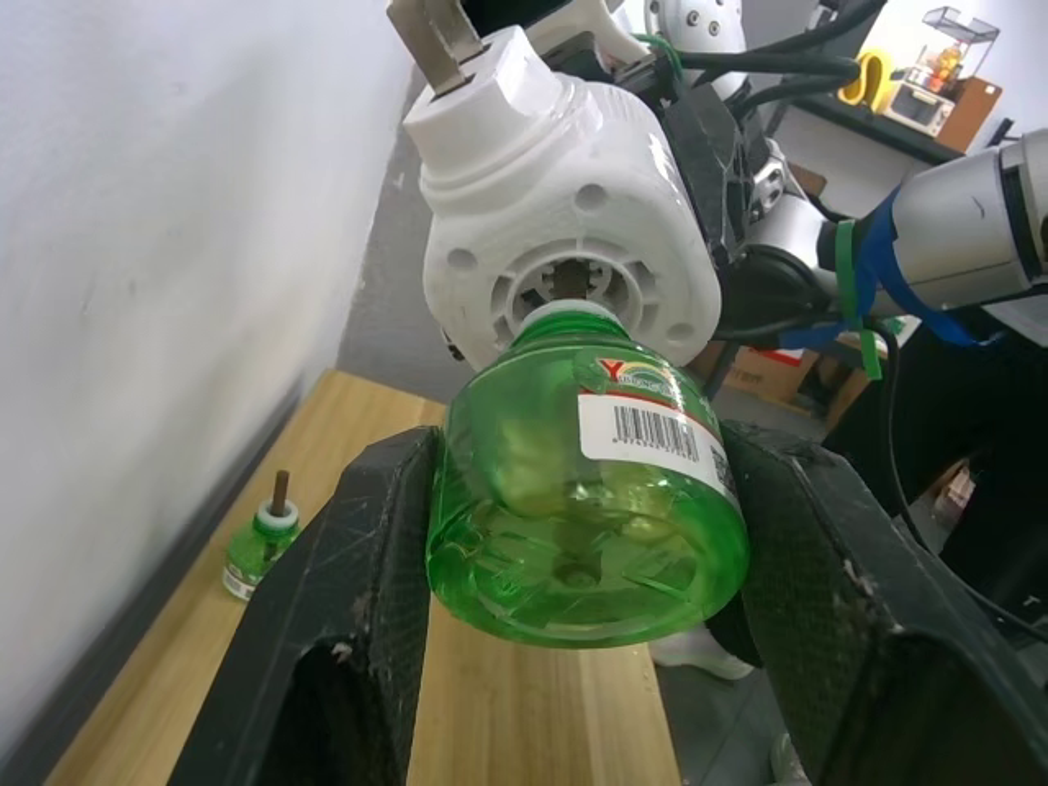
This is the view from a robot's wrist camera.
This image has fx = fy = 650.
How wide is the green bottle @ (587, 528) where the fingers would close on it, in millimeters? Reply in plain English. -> Something like 38 millimeters.
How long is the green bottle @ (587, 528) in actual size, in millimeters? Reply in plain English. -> 53 millimeters or so.
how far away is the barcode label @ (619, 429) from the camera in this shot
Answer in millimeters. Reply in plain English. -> Somewhere near 77 millimeters.
